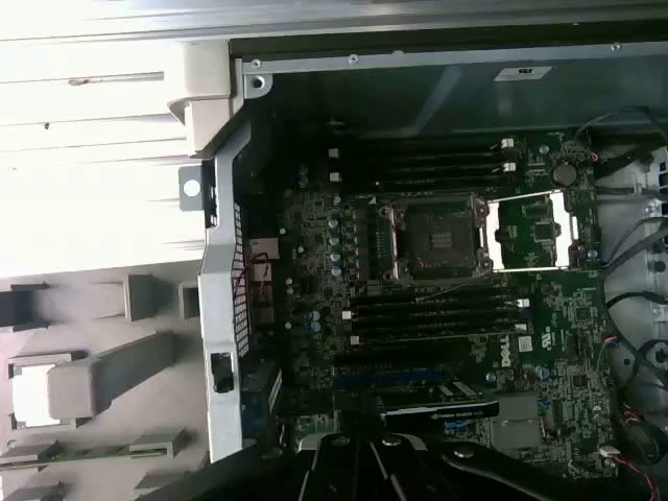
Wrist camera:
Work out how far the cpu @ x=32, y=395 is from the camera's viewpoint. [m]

0.344

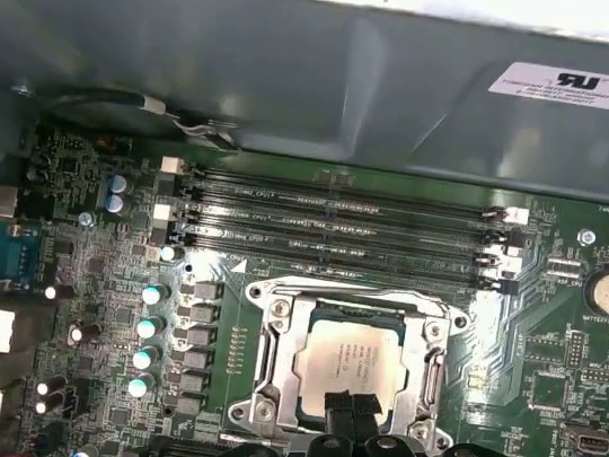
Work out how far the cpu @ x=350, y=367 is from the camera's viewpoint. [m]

0.195

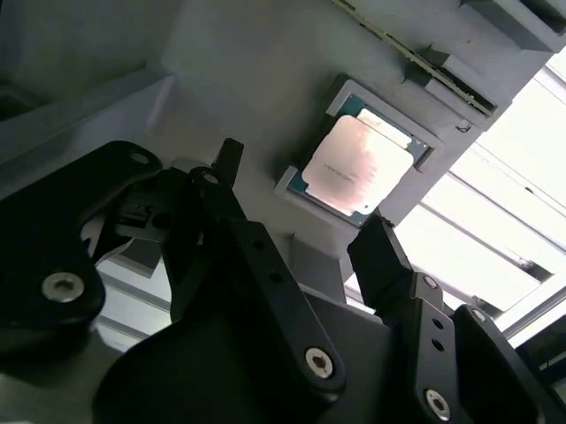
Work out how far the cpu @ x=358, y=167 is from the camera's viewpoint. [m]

0.167

